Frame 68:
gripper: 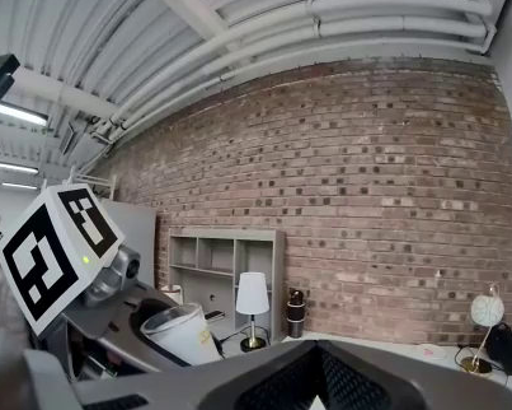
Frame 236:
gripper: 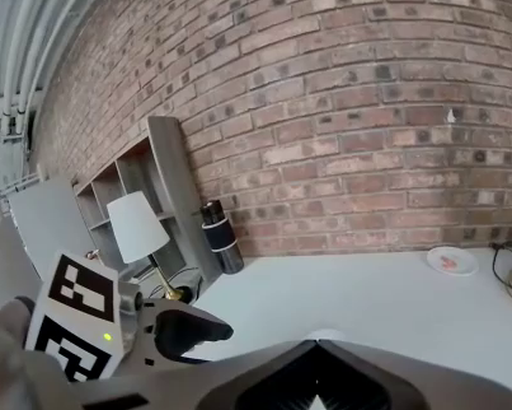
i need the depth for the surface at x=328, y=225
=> ~570mm
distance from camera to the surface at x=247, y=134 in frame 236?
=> ~616mm
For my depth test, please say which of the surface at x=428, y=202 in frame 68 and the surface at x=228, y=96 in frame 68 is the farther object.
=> the surface at x=228, y=96 in frame 68
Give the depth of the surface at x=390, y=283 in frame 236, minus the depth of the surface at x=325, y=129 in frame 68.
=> -717mm
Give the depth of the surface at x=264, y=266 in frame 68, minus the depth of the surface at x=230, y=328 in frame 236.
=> 895mm
